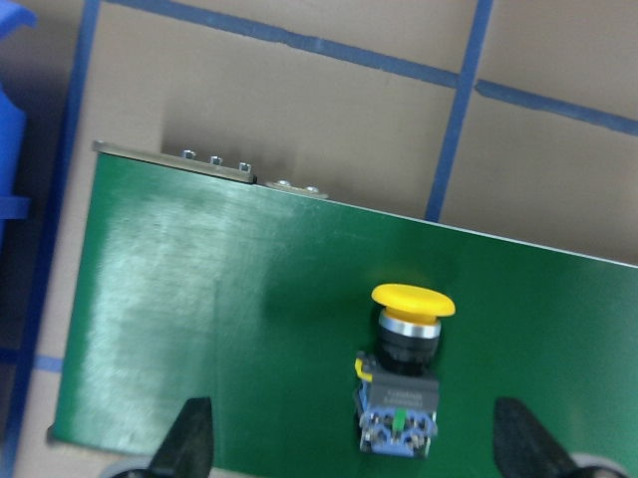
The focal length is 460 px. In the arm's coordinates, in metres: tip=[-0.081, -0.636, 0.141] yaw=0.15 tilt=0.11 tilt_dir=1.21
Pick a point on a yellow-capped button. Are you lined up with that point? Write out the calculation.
Yellow-capped button: at (413, 304)
Spot straight below the gripper: (338, 348)
Gap right in the image: about 0.037 m
Gap up in the image: about 0.025 m
Image right, in the arm's axes = (cos(yaw), sin(yaw)) = (cos(0.15), sin(0.15)) = (0.989, 0.149)
Image up, in the arm's axes = (-sin(yaw), cos(yaw)) = (-0.149, 0.989)
Move = gap right * image right + gap up * image up = 0.037 * (0.989, 0.149) + 0.025 * (-0.149, 0.989) = (0.033, 0.030) m
New position = tip + move = (-0.081, -0.636) + (0.033, 0.030) = (-0.048, -0.606) m
Distance to move = sqrt(0.033^2 + 0.030^2) = 0.045 m
Lined up (within 0.02 m)? 0.045 >= 0.02, so no
